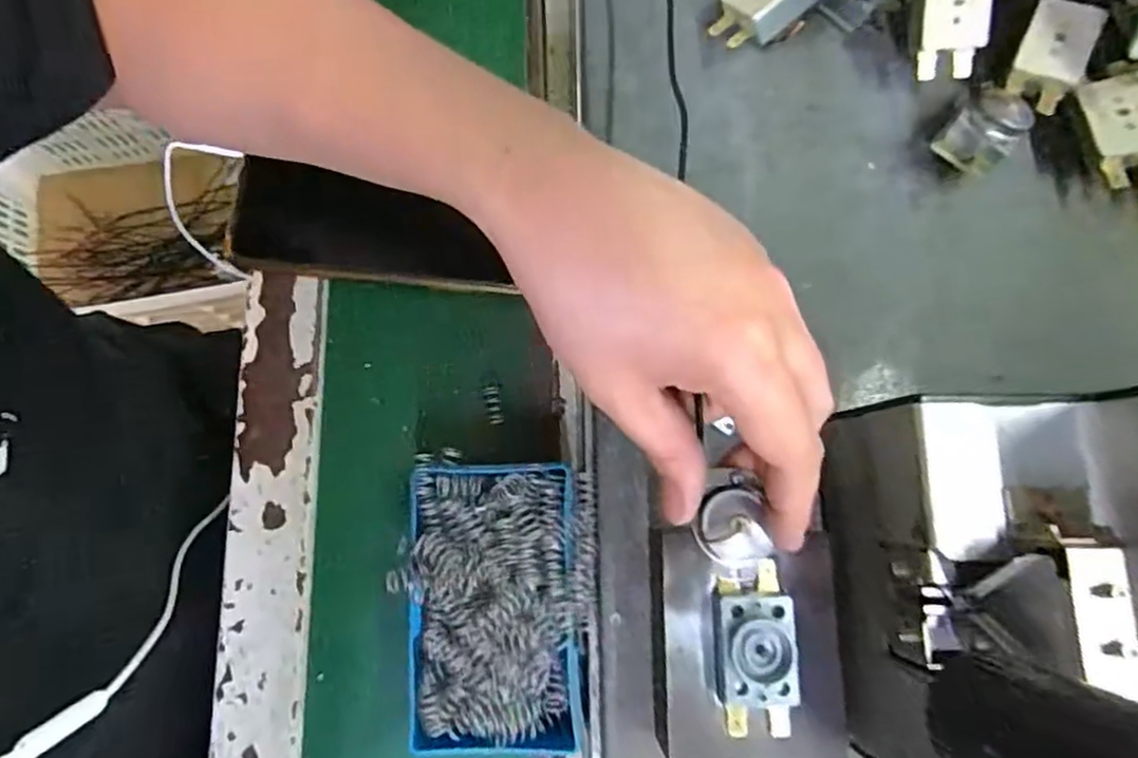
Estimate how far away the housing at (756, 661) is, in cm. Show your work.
Edge pixels: (764, 560), (776, 739)
Real size ≈ 6.6 cm
Size in the image = √((776 - 764)² + (739 - 560)²) = 179 px
Focal length ≈ 700 px
Distance = focal length × real size / size in the image = 700 × 6.6 / 179 = 25.8 cm
